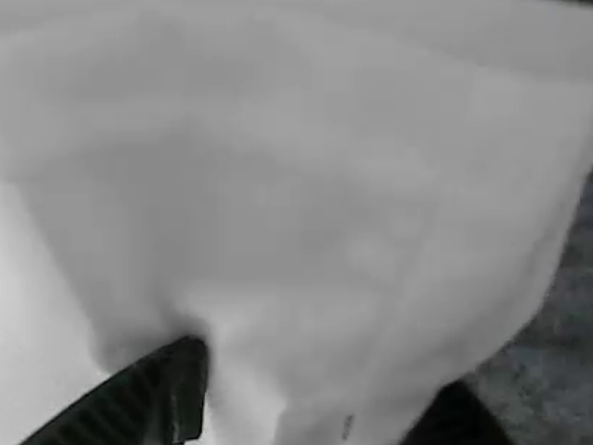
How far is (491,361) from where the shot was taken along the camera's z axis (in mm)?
131

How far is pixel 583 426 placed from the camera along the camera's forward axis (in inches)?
4.85

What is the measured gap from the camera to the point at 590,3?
0.305 feet

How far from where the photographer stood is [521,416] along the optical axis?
121 mm

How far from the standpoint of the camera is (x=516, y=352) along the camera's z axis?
0.123 metres

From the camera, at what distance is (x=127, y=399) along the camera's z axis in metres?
0.129

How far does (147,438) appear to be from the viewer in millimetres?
122
